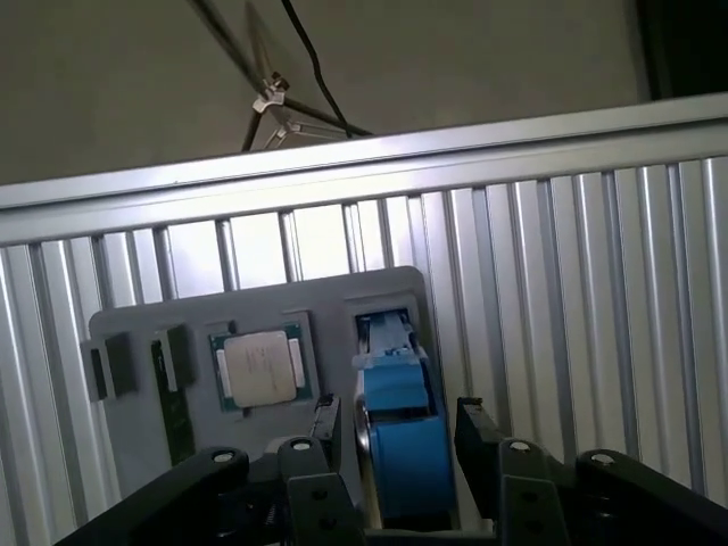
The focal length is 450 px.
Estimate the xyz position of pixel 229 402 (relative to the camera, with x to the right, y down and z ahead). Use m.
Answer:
(-0.079, 0.072, 0.265)

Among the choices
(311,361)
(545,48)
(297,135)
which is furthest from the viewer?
(545,48)

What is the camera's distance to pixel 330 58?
3.521 feet

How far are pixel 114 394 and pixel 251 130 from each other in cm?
64.4

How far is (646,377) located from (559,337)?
61 millimetres

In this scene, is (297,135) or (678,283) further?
(297,135)

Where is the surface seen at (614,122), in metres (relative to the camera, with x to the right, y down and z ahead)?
(0.153, -0.096, 0.272)

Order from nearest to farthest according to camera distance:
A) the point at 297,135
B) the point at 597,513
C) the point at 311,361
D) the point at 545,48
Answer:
the point at 597,513 < the point at 311,361 < the point at 297,135 < the point at 545,48

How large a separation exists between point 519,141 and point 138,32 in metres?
1.160

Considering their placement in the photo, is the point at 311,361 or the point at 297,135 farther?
the point at 297,135

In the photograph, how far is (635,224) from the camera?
0.908 feet

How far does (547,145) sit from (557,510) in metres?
0.244

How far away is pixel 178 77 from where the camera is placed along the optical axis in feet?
3.573

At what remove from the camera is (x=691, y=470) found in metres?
0.282

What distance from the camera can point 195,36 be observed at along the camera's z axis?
108.6 cm

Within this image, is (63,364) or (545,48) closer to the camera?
(63,364)

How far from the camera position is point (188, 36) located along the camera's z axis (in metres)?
1.086

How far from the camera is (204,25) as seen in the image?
1084mm

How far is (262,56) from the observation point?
3.516ft

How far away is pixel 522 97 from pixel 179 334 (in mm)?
1056

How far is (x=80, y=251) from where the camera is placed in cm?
27.6

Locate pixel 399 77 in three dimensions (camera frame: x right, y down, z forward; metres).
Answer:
(0.088, -0.482, 1.074)

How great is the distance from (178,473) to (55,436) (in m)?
0.246
